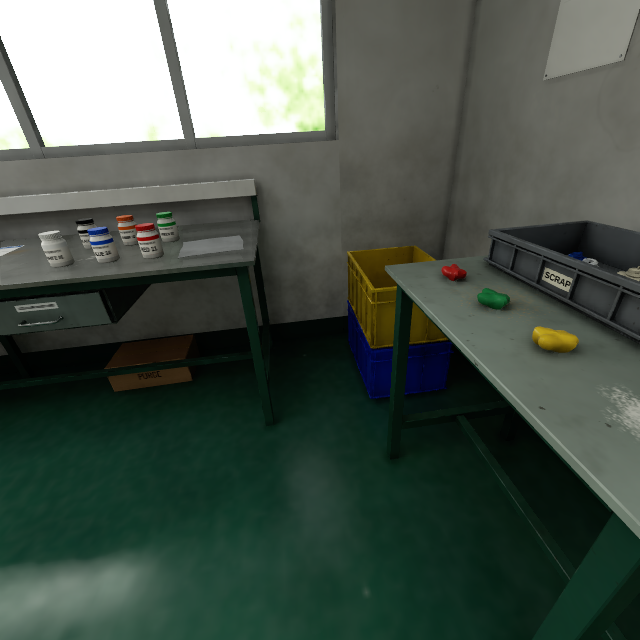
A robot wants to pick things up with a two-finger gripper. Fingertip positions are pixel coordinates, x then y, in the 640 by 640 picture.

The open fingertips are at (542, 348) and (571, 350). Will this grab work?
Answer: No

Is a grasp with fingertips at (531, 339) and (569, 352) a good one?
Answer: No

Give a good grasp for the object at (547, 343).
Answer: [[525, 340], [582, 351]]

